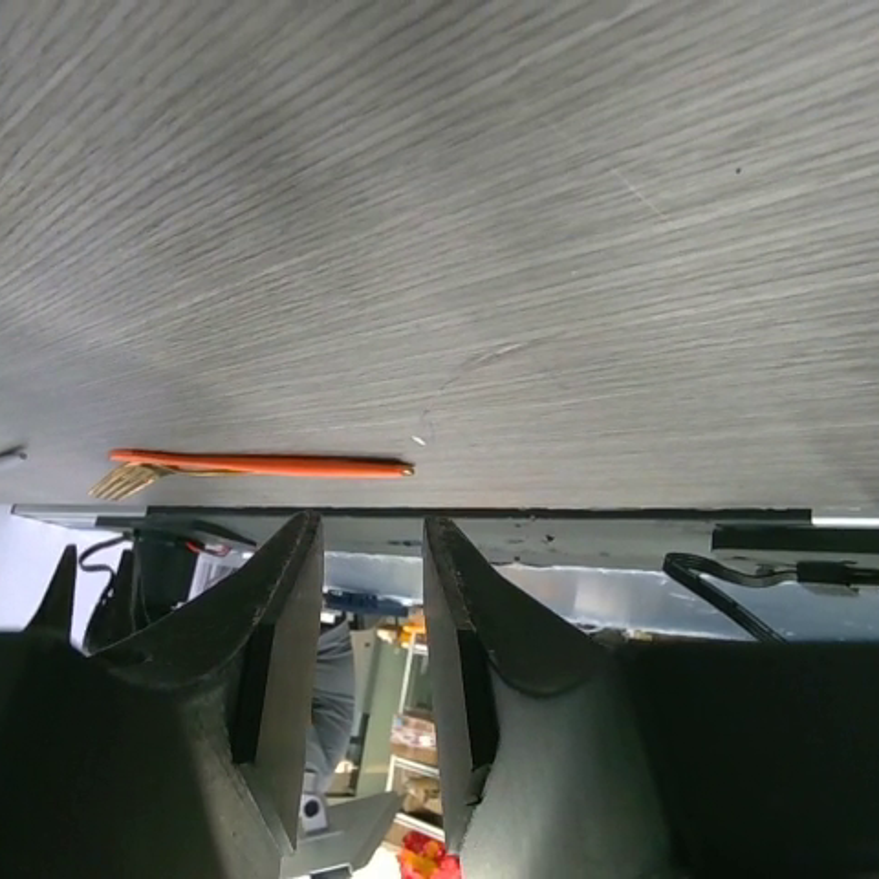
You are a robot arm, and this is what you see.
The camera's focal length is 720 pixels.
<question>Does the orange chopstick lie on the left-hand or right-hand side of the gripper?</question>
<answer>From what I can see, left.</answer>
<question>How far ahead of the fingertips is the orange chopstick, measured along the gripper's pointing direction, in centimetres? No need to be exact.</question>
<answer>12 cm ahead.</answer>
